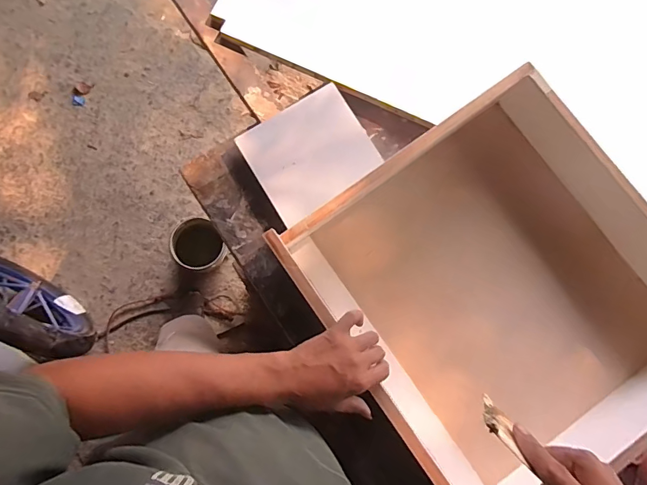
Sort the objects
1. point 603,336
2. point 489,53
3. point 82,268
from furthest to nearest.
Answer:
1. point 82,268
2. point 489,53
3. point 603,336

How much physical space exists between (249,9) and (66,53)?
1.31 meters

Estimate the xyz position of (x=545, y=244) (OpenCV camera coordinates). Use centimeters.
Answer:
(37.2, 0.1, 70.4)

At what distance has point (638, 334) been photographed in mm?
654

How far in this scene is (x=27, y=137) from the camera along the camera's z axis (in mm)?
1529

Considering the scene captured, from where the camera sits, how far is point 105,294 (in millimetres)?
1508

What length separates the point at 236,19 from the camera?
73.6cm

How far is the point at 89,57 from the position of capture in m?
1.62

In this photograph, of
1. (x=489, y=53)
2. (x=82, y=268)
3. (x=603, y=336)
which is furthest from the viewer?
(x=82, y=268)

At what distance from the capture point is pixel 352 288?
69.5 cm

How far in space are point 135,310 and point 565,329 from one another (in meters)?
1.34

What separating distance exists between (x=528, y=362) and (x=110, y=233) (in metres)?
1.43

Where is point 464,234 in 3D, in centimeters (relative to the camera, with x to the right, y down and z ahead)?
(24.4, -1.7, 72.2)

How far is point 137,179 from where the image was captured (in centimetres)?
156.9

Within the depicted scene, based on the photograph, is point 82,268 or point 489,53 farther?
point 82,268

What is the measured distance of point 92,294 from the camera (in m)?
1.51

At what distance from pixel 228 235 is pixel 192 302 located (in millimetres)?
880

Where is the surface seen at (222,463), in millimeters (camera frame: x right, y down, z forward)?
(-90, 194, 369)

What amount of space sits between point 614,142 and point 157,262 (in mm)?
1498

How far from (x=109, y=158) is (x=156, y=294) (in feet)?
1.87

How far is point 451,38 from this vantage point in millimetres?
1026

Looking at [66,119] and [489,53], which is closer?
[489,53]

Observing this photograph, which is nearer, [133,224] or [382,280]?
[382,280]
